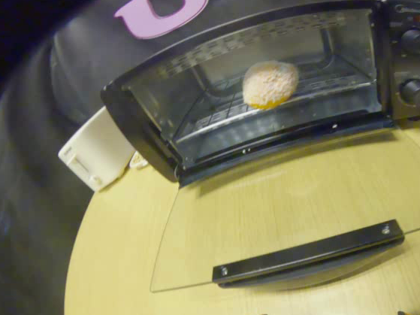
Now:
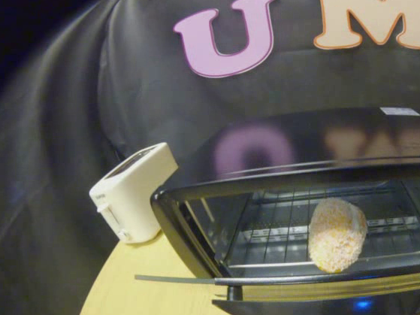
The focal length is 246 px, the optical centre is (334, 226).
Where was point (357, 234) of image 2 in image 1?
[285, 74]
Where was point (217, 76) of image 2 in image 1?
[160, 34]
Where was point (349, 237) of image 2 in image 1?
[277, 75]
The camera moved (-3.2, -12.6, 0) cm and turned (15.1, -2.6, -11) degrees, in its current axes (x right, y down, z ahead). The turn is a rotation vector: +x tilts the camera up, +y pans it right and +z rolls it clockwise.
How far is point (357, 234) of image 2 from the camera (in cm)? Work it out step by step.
Match in image 1: (285, 74)
Lens distortion: too large to triangulate
Depth by eye ~ 23.1 cm
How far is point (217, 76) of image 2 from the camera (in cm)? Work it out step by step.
Match in image 1: (160, 34)
Lens distortion: too large to triangulate
Depth by eye ~ 47.6 cm
